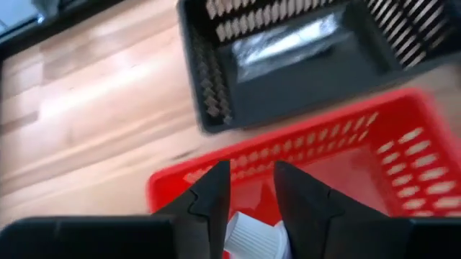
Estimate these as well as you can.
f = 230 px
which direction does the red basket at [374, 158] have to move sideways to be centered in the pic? left
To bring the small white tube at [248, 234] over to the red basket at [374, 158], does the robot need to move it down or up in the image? up
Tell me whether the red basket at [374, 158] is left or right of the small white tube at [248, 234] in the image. right
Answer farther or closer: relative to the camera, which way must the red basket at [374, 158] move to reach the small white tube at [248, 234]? closer
